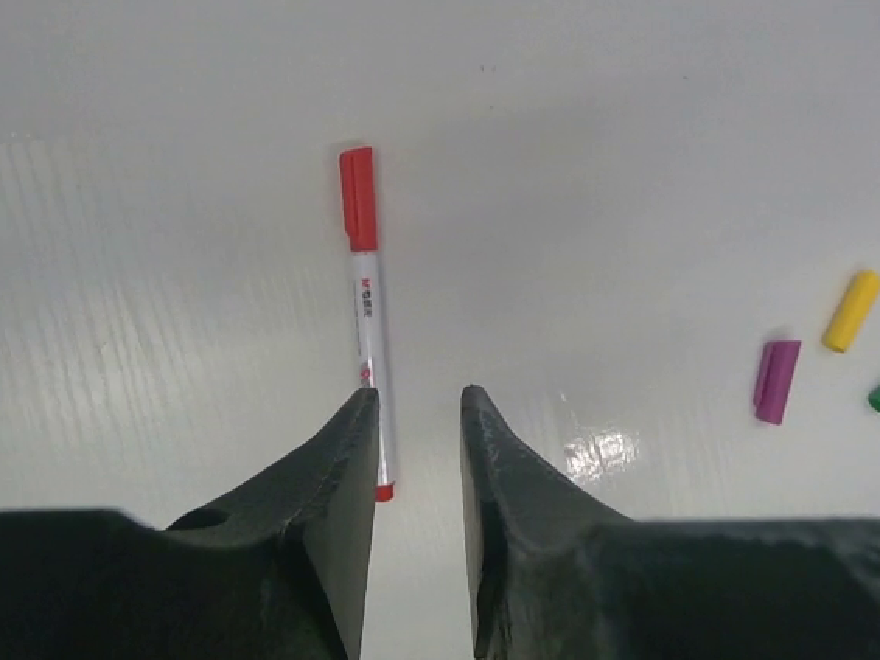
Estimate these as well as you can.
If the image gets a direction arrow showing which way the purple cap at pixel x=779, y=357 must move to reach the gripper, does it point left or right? left
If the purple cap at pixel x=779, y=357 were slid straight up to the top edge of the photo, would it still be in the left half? no
